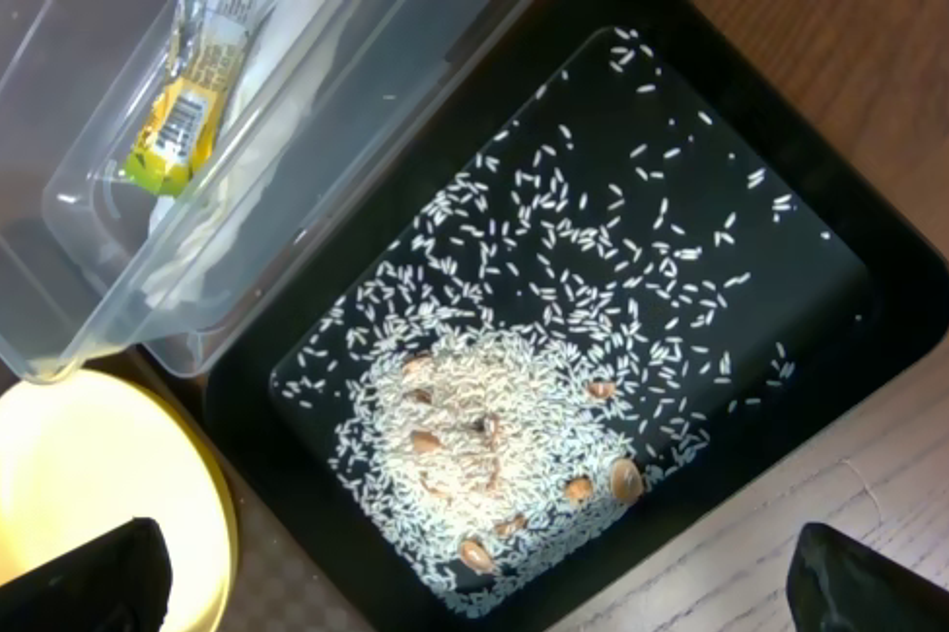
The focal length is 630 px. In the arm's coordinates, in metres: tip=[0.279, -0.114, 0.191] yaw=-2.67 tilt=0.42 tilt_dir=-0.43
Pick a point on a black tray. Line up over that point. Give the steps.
Black tray: pixel (788, 137)
Where the gripper would land: (589, 382)
Error right in the image ≈ 0.075 m
Error up in the image ≈ 0.101 m
Image right, in the arm's axes = (cos(yaw), sin(yaw)) = (cos(-2.67), sin(-2.67)) = (-0.891, -0.454)
Image up, in the arm's axes = (-sin(yaw), cos(yaw)) = (0.454, -0.891)
Move = error right · image right + error up · image up = 0.075 · (-0.891, -0.454) + 0.101 · (0.454, -0.891) = (-0.021, -0.124) m
Goal = tip + move = (0.279, -0.114) + (-0.021, -0.124) = (0.258, -0.238) m
Length of the move = √((-0.021)² + (-0.124)²) = 0.126 m
Lined up before the move (within 0.02 m)? 0.126 ≥ 0.02, so no
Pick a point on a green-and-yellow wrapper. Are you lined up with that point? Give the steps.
Green-and-yellow wrapper: pixel (179, 117)
Where the gripper would land: (589, 382)
Error right in the image ≈ -0.181 m
Error up in the image ≈ 0.117 m
Image right, in the arm's axes = (cos(yaw), sin(yaw)) = (cos(-2.67), sin(-2.67)) = (-0.891, -0.454)
Image up, in the arm's axes = (-sin(yaw), cos(yaw)) = (0.454, -0.891)
Move = error right · image right + error up · image up = -0.181 · (-0.891, -0.454) + 0.117 · (0.454, -0.891) = (0.214, -0.022) m
Goal = tip + move = (0.279, -0.114) + (0.214, -0.022) = (0.493, -0.136) m
Length of the move = √(0.214² + (-0.022)²) = 0.215 m
Lined up (within 0.02 m)? 0.215 ≥ 0.02, so no
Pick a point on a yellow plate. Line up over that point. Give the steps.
Yellow plate: pixel (69, 504)
Where the gripper would land: (589, 382)
Error right in the image ≈ -0.306 m
Error up in the image ≈ -0.090 m
Image right, in the arm's axes = (cos(yaw), sin(yaw)) = (cos(-2.67), sin(-2.67)) = (-0.891, -0.454)
Image up, in the arm's axes = (-sin(yaw), cos(yaw)) = (0.454, -0.891)
Move = error right · image right + error up · image up = -0.306 · (-0.891, -0.454) + (-0.090) · (0.454, -0.891) = (0.232, 0.219) m
Goal = tip + move = (0.279, -0.114) + (0.232, 0.219) = (0.511, 0.105) m
Length of the move = √(0.232² + 0.219²) = 0.319 m
Lined up before the move (within 0.02 m)? 0.319 ≥ 0.02, so no
